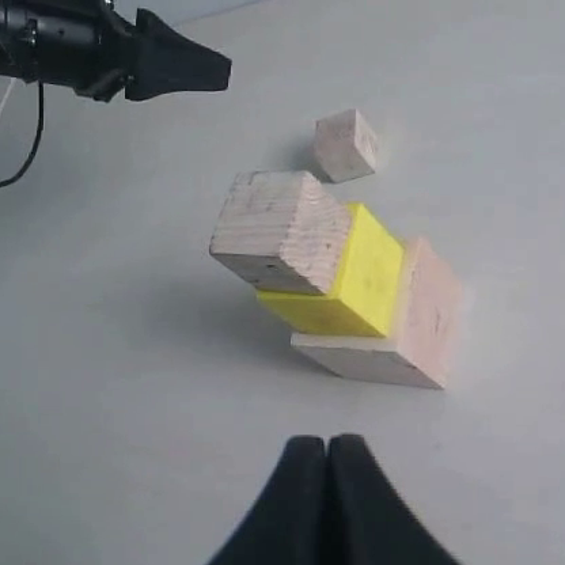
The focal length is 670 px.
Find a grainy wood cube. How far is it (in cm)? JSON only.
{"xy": [283, 230], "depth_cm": 32.8}
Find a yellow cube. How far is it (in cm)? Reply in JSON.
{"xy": [357, 306], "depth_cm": 37.1}
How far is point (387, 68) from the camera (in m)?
0.607
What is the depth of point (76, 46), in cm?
44.1
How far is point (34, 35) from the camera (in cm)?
42.9
